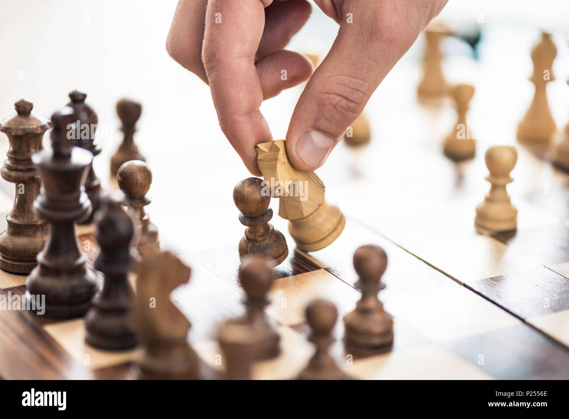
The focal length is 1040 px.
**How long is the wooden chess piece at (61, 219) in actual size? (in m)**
0.083 m

